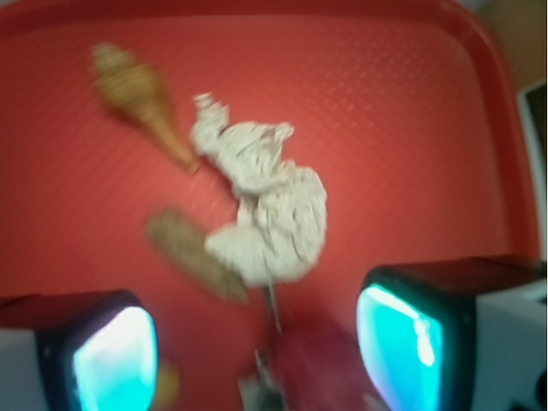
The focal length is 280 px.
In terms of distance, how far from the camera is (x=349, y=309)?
16.0 centimetres

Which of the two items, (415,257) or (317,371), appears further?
(415,257)

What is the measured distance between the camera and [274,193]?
0.459 feet

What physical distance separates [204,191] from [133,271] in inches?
2.26

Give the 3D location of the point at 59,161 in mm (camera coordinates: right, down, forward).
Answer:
(-111, -27, 150)

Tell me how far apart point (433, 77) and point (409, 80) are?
19mm

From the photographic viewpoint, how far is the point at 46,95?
0.152 m

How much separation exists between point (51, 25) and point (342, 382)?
0.248 metres

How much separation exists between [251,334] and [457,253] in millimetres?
137

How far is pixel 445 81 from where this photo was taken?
0.595ft

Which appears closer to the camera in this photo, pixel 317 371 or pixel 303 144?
pixel 317 371

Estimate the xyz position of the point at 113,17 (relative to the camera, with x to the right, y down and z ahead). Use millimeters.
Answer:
(-89, -116, 159)

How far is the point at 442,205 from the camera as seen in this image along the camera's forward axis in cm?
17.3

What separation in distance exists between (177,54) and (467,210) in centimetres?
20.5

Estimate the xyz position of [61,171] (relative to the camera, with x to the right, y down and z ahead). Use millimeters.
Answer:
(-110, -21, 150)

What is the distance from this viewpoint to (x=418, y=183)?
17.2cm

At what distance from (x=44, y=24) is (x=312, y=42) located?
6.56 inches

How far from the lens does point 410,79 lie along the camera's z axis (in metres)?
0.178

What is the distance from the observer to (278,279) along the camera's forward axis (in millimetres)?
154

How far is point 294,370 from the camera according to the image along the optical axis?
12.1 cm
